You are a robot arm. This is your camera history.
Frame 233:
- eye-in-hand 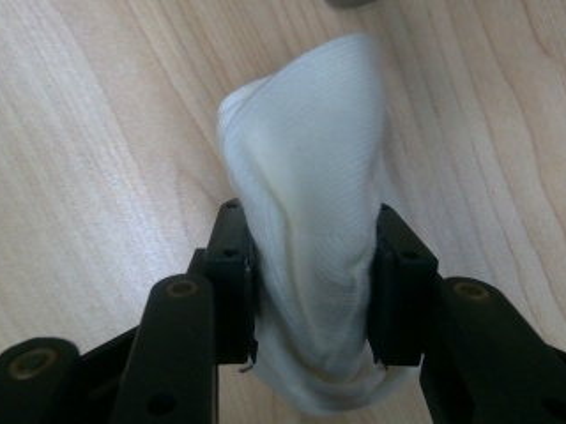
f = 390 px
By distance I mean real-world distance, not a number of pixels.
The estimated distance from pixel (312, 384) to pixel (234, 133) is 6.2 cm.
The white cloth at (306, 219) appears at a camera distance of 8.3 cm.
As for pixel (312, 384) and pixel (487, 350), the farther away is pixel (312, 384).
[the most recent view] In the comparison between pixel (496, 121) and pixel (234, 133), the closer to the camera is pixel (234, 133).
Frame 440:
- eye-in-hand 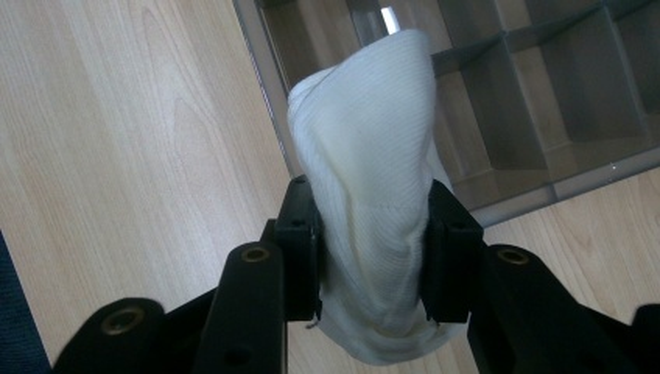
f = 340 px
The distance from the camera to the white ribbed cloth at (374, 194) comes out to 8.2 cm.
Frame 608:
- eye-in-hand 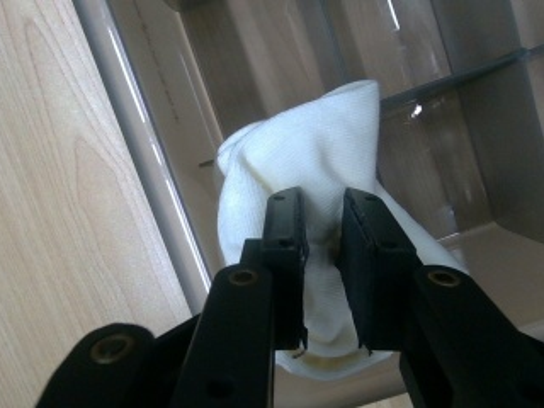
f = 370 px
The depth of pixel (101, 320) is 19.3 cm.
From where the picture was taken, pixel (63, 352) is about 19.6 cm away.
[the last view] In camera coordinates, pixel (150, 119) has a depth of 10.0 cm.
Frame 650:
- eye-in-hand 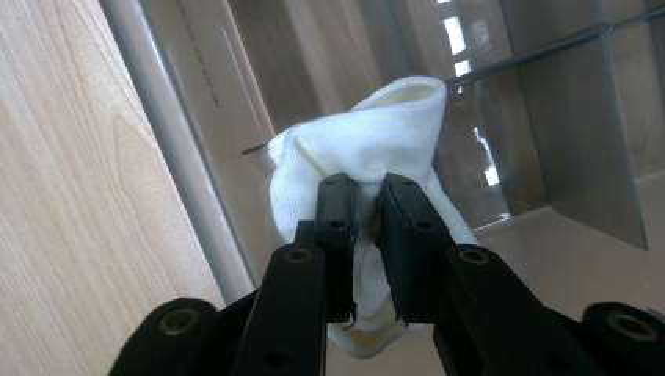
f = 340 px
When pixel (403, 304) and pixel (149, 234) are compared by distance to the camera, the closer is pixel (403, 304).
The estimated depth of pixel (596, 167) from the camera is 12.4 cm.
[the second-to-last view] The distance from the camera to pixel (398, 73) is 17.1 cm.
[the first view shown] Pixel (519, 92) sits 13.4 cm from the camera.
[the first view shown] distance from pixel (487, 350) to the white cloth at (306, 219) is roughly 4.0 cm
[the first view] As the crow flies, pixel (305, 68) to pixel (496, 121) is 8.7 cm.
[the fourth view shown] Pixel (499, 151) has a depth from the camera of 15.8 cm.
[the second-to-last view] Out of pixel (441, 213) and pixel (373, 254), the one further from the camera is pixel (441, 213).
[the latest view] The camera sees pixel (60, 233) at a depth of 16.7 cm.
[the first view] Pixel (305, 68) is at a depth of 8.0 cm.
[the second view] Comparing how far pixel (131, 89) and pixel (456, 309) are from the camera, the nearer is pixel (456, 309).
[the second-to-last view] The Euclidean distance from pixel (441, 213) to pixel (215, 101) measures 12.2 cm.
